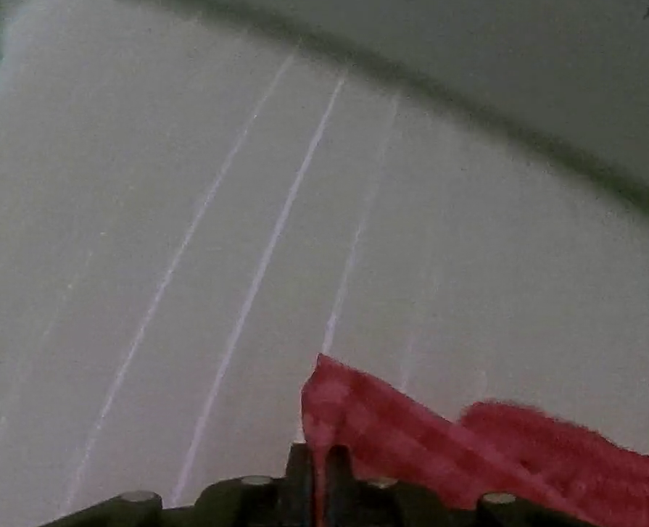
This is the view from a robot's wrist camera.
distance the point near x=105, y=274 and pixel x=360, y=33 Answer: Approximately 23.1 cm
Estimate depth: the point near x=105, y=274. Answer: Approximately 23.1 cm
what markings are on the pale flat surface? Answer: faint whitish streaks
closest to cam between pixel x=114, y=163 and pixel x=398, y=72? Answer: Pixel x=114, y=163
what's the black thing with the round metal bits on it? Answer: the robot's gripper
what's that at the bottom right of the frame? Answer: It's a piece of red cloth, like a towel or rag.
